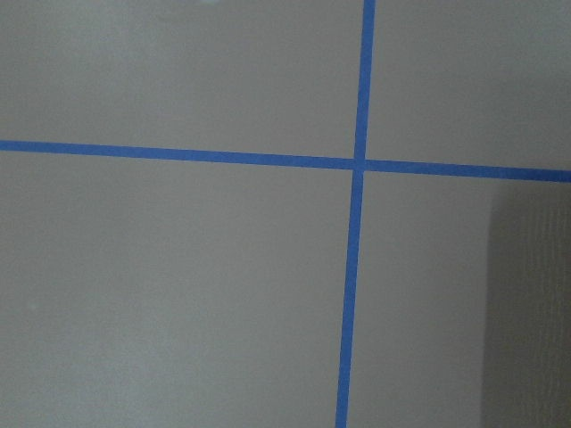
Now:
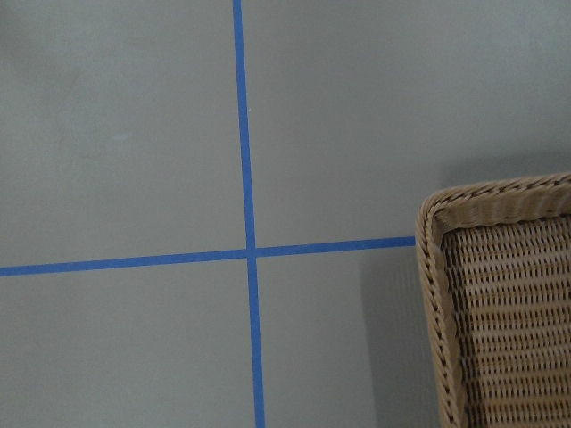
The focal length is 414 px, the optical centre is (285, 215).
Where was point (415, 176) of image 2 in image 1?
out of view
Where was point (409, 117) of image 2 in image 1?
out of view
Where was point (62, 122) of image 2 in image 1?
out of view
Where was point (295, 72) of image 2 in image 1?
out of view
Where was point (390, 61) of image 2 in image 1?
out of view
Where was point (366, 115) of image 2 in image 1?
out of view
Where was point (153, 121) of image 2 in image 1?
out of view
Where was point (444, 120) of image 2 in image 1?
out of view
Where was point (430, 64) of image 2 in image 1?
out of view
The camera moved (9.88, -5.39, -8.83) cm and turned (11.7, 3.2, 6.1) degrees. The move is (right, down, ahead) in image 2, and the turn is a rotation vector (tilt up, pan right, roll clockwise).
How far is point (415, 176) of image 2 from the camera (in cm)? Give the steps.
In image 1: out of view, so can't triangulate
Depth ≈ 46.1 cm
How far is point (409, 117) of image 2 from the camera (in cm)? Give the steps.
In image 1: out of view, so can't triangulate
Depth ≈ 47.2 cm
